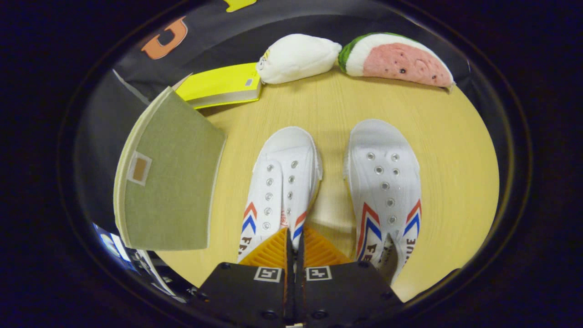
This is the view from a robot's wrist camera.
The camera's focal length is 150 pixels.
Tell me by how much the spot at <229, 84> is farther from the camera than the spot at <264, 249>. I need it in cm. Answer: 16.0 centimeters
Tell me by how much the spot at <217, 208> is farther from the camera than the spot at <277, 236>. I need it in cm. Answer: 10.0 centimeters
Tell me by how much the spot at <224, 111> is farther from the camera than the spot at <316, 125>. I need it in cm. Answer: 8.6 centimeters
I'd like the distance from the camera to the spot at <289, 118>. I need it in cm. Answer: 26.6 centimeters
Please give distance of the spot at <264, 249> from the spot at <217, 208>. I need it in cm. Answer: 16.6 centimeters
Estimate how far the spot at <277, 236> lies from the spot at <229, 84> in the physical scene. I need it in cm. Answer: 34.9 centimeters
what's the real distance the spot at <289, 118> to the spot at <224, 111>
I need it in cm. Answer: 19.7 centimeters
